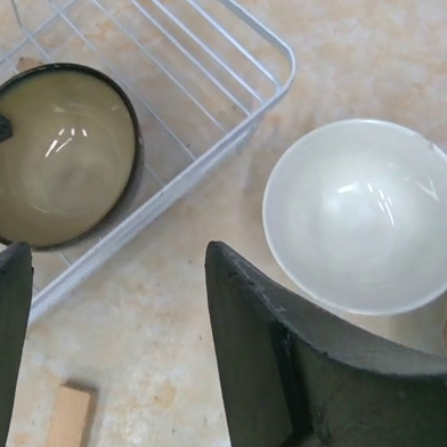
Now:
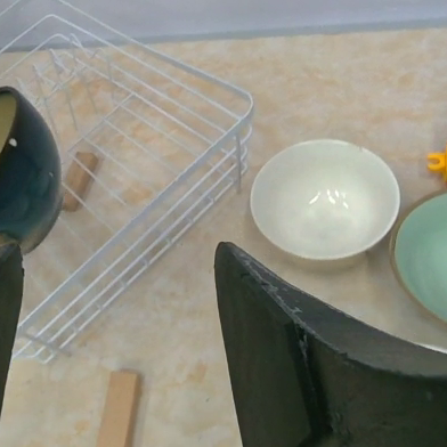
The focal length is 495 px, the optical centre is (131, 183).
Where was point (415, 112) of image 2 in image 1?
out of view
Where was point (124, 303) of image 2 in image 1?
[78, 290]
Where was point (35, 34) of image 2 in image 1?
out of view
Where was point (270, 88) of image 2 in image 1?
out of view
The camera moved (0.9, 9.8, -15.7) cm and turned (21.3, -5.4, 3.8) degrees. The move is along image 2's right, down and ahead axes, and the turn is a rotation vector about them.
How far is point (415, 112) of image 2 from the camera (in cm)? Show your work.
In image 1: out of view, so can't triangulate
Depth by eye ~ 49.7 cm
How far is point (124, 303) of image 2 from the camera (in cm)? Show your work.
In image 1: (78, 290)
Lens distortion: small
Without the rotation = (78, 290) rotated by (-21.3, 5.4, -3.8) degrees = (136, 512)
Parallax in y = 512 - 303 = 209 px
Pixels from centre = 512 - 183 = 329 px
Depth = (focal length * move down - pixels from centre * move ahead) / parallax = (495 * 9.8 - 329 * (-15.7)) / 209 = (4851 - (-5165.3)) / 209 = 10016.3 / 209 = 47.9 cm
